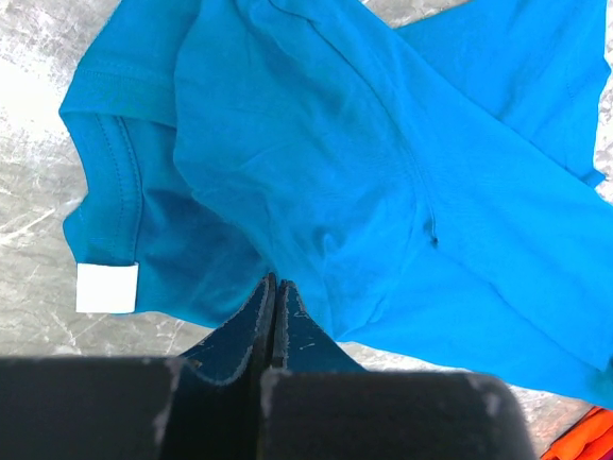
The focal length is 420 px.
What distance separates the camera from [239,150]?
20.4cm

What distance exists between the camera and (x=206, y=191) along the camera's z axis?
206mm

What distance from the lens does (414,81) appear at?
0.22 meters

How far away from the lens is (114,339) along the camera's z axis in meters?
0.24

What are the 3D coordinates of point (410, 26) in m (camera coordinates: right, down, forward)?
(0.052, -0.102, 0.209)

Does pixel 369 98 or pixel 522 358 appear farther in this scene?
pixel 522 358

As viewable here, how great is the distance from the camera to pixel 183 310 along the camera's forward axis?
0.692 ft

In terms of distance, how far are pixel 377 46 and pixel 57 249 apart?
0.19 m

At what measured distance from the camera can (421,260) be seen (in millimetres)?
291

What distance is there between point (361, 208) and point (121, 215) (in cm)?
12.8

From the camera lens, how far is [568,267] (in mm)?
349

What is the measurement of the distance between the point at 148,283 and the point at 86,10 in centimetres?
11.7

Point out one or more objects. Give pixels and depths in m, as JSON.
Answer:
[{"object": "white neck label", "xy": [105, 289], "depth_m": 0.177}]

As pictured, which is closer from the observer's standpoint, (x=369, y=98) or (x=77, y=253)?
(x=77, y=253)

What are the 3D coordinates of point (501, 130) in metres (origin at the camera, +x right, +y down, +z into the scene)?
(0.117, -0.060, 0.252)

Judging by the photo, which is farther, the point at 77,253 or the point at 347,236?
the point at 347,236

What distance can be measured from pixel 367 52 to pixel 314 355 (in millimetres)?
162

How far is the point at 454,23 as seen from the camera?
0.22m
